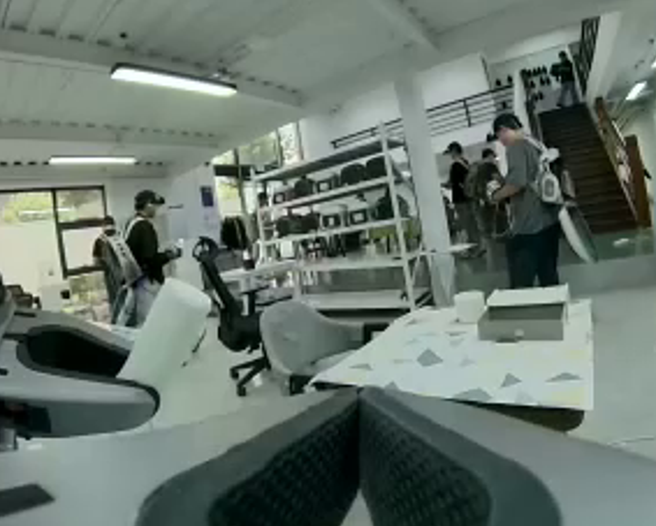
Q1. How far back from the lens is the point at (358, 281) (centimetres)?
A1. ~482.9 centimetres

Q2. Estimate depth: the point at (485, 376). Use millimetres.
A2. ~743 millimetres

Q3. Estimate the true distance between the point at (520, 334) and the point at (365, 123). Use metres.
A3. ~4.464 metres

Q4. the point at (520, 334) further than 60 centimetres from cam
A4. yes

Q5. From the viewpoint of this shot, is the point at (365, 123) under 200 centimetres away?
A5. no

